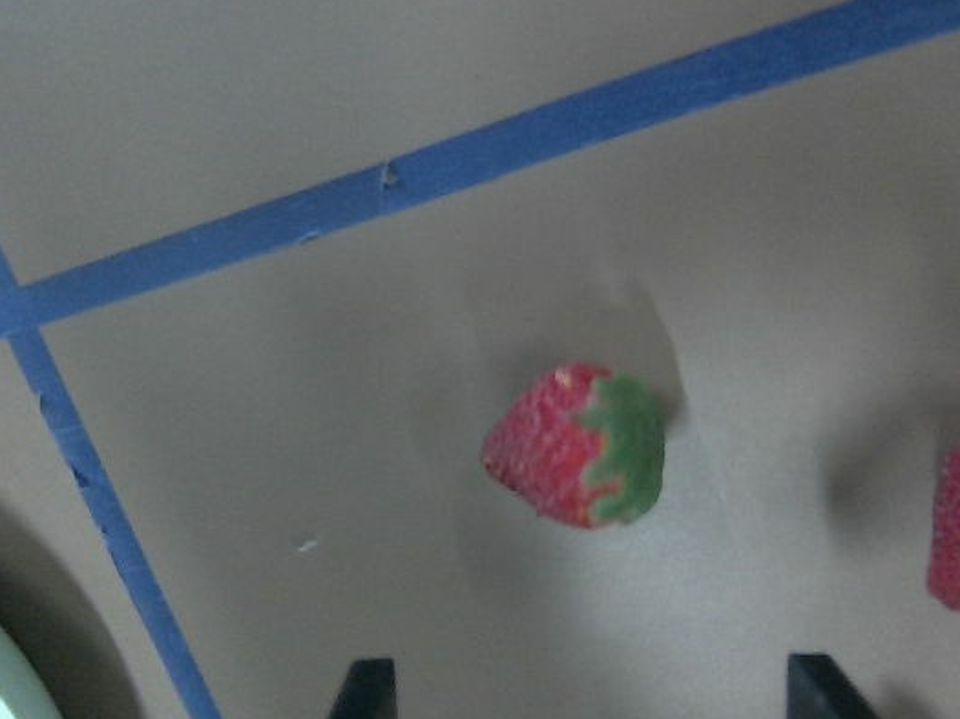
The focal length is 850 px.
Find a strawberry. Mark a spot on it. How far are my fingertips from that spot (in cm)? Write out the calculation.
Where the fingertips would meet: at (589, 692), depth ≈ 16.0 cm
Strawberry: at (577, 444), depth ≈ 16.5 cm
Ahead = object depth - fingertip depth = 16.5 - 16.0 = 0.5 cm
Right of the fingertips ≈ -0.2 cm
Down from the fingertips ≈ -4.7 cm
Total distance = √(ahead² + right² + down²) = √(0.5² + (-0.2)² + (-4.7)²) = 4.7 cm
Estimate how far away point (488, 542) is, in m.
0.20
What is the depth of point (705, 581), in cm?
18.9
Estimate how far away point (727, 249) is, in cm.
16.3
